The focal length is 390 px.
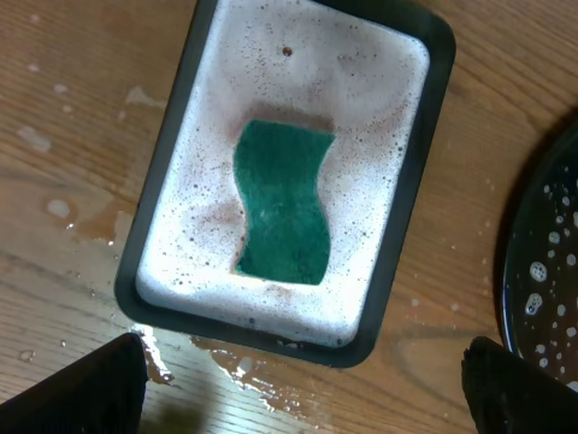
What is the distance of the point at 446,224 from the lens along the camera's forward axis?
32.8cm

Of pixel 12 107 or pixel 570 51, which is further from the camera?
pixel 570 51

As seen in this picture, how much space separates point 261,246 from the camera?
28.2 centimetres

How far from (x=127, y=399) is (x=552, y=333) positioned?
37.3cm

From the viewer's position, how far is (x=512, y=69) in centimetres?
33.1

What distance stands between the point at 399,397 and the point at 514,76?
0.29m

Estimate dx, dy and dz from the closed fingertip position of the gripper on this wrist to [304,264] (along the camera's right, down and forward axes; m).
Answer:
(0.008, 0.001, 0.190)

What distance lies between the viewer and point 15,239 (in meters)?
0.29

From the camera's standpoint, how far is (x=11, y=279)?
0.29 m

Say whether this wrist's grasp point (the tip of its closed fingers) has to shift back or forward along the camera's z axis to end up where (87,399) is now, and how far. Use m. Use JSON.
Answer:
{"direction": "back", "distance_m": 0.022}

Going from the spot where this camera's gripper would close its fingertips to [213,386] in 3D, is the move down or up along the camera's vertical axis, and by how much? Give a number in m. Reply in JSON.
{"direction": "down", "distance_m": 0.099}

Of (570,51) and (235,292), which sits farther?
(570,51)

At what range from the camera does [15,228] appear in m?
0.29

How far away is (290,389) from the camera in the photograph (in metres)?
0.32

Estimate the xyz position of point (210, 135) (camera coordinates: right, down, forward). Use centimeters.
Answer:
(-5.8, -6.1, 29.4)

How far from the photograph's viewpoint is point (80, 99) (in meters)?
0.29

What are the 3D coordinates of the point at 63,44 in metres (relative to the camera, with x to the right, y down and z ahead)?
(-0.164, -0.125, 0.289)

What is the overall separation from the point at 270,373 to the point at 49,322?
0.556 ft

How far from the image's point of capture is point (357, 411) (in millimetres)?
324

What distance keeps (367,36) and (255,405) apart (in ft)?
1.00

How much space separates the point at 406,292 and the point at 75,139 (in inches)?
11.20

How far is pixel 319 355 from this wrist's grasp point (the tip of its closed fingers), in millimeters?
208

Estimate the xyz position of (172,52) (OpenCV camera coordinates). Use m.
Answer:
(-0.087, -0.124, 0.298)

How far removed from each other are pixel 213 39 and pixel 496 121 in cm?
24.4
